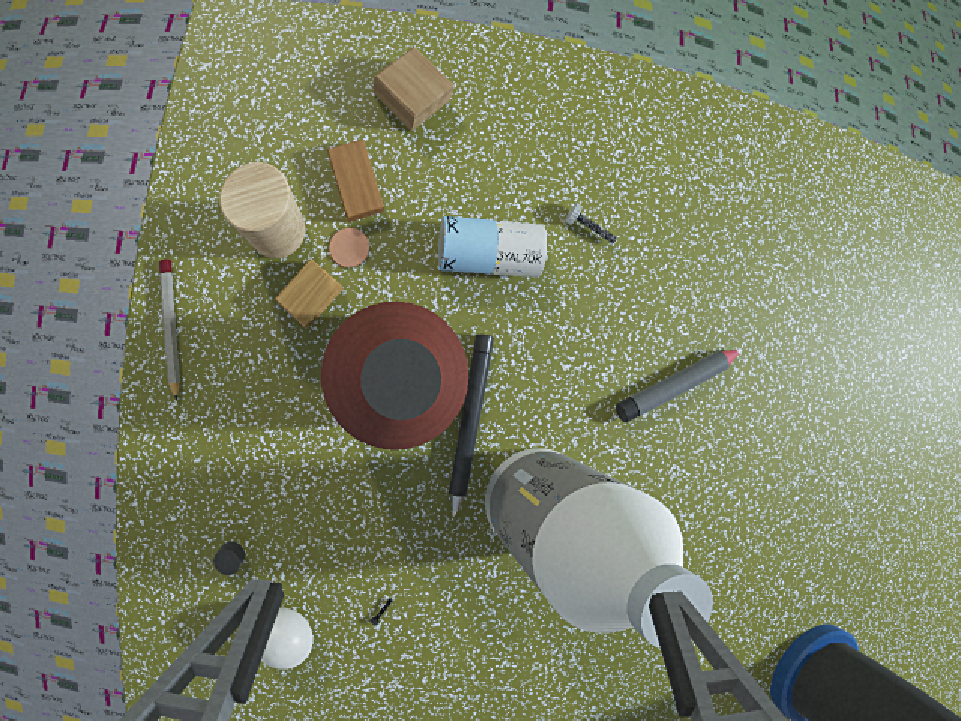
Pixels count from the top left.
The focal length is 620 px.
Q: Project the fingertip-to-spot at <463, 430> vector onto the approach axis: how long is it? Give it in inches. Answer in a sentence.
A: In the gripper's forward direction, the gap from the tips to the spot at <463, 430> measures 9.3 inches.
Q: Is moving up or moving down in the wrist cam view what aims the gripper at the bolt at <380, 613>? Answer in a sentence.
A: To point right at the bolt at <380, 613>, the image-frame shift for the gripper is down.
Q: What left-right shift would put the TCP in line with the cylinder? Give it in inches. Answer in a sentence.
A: Seen from the wrist camera, the cylinder is offset from the fingertips by 4.0 inches to the left.
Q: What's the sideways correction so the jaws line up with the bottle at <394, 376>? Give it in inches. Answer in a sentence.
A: Relative to the jaws, the side-to-side position of the bottle at <394, 376> is 1.1 inches to the left.
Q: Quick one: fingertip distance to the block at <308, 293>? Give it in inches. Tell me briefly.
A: Distance from the fingertips to the block at <308, 293>: 10.4 inches.
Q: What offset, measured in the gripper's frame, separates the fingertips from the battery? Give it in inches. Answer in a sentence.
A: Measured from the fingertips in the gripper frame, the battery lies 0.4 inches to the right, 0.7 inches up and 10.2 inches forward.
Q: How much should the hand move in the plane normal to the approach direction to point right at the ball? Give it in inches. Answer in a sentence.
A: Pointing the fingers straight at the ball calls for a shift of 4.2 inches to the left and 7.4 inches down.
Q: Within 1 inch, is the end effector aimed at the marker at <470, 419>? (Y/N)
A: N
